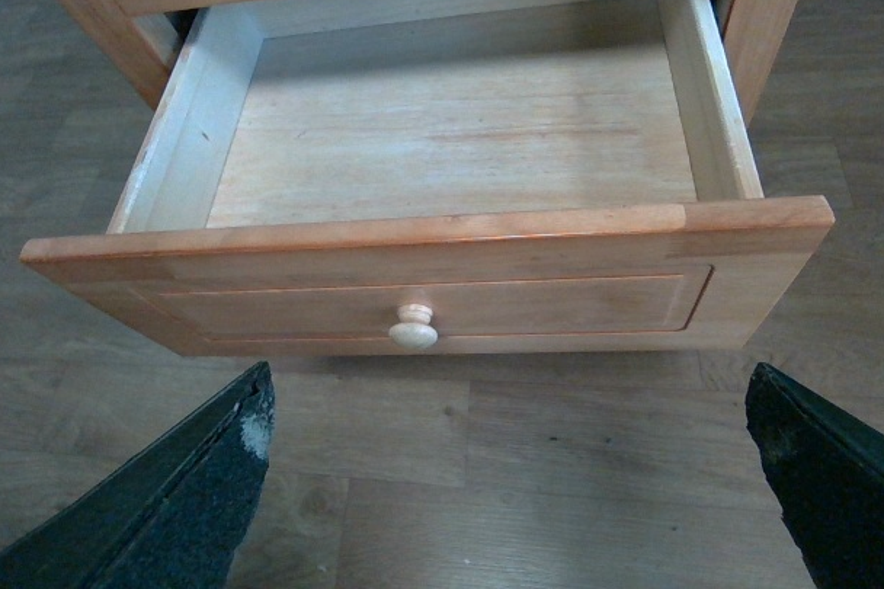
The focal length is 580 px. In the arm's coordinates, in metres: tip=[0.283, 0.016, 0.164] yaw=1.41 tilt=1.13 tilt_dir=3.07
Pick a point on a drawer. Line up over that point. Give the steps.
Drawer: pixel (422, 233)
Going straight down, the gripper lands at: (565, 587)
Error right in the picture: about -0.040 m
Error up in the picture: about 0.105 m
Picture right, in the arm's axes = (cos(yaw), sin(yaw)) = (cos(1.41), sin(1.41)) = (0.160, 0.987)
Picture up, in the arm's axes = (-sin(yaw), cos(yaw)) = (-0.987, 0.160)
Move = error right * picture right + error up * picture up = -0.040 * (0.160, 0.987) + 0.105 * (-0.987, 0.160) = (-0.110, -0.023) m
Goal = tip + move = (0.283, 0.016) + (-0.110, -0.023) = (0.173, -0.007) m
Distance to move = sqrt((-0.110)^2 + (-0.023)^2) = 0.112 m
Lined up before moving (within 0.02 m)? 0.112 >= 0.02, so no
